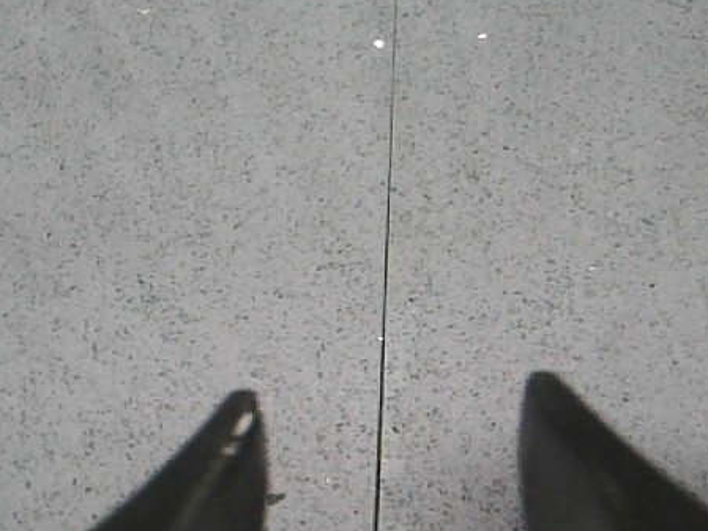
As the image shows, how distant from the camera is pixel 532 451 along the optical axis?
0.319 ft

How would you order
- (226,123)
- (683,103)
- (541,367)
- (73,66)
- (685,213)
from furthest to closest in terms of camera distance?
(73,66) → (226,123) → (683,103) → (685,213) → (541,367)

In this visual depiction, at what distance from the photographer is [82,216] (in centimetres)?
40.9

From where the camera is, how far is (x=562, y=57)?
42.1 centimetres

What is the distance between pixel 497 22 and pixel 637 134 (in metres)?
0.109

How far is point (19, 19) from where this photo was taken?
1.612 ft

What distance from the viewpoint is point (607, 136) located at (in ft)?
1.281

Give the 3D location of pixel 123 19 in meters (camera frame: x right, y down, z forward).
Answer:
(-0.141, -0.152, 0.480)

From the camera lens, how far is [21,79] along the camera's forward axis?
46.4 centimetres

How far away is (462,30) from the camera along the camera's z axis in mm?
440

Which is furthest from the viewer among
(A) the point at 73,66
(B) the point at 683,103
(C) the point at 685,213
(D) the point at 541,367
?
(A) the point at 73,66

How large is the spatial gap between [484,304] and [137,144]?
0.692 feet

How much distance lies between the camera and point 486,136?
400 millimetres

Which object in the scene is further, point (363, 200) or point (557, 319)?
point (363, 200)

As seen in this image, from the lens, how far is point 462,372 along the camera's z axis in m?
0.339

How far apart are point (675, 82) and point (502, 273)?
14.8 centimetres

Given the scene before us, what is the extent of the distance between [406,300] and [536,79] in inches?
5.90

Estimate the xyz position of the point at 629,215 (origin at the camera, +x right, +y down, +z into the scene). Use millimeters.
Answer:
(132, -24, 366)

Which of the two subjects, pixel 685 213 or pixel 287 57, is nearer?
pixel 685 213

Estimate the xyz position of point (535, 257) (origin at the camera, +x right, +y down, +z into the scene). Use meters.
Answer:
(0.085, -0.004, 0.362)

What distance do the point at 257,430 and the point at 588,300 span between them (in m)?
0.273

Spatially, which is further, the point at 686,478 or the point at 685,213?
the point at 685,213

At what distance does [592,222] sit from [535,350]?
0.237ft
